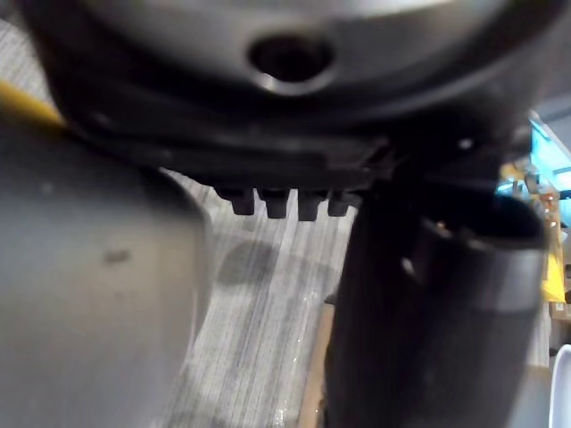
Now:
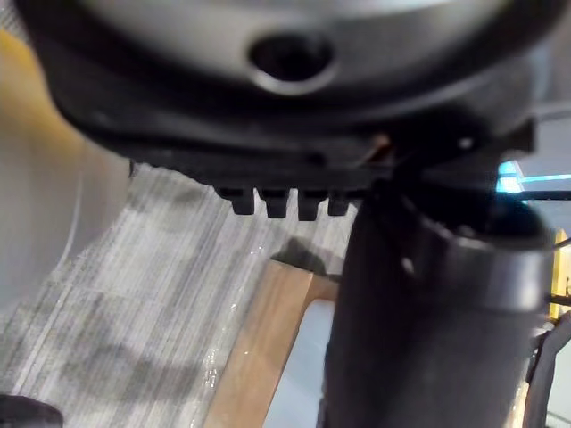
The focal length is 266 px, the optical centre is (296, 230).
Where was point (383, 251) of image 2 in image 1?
on the gripper
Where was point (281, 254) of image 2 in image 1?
[333, 296]
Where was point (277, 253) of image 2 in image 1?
[330, 296]
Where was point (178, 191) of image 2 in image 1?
[228, 249]
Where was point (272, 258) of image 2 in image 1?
[325, 301]
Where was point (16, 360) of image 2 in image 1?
out of view
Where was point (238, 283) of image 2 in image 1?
[296, 333]
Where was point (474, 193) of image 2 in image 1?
on the gripper
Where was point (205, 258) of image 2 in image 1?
[261, 311]
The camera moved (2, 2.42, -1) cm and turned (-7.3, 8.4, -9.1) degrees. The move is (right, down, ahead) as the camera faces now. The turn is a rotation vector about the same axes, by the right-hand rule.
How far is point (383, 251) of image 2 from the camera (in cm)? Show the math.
Same point in image 1: it moves with the camera, so can't triangulate
Estimated depth ≈ 4.9 cm
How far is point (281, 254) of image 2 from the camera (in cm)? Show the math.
Same point in image 1: (333, 296)
Lens distortion: small
Corrected for the turn = (333, 296) rotated by (7.3, -8.4, 9.1) degrees = (286, 262)
Parallax in y = 262 − 254 = 8 px, too small to triangulate
Estimated depth ≈ 84.0 cm
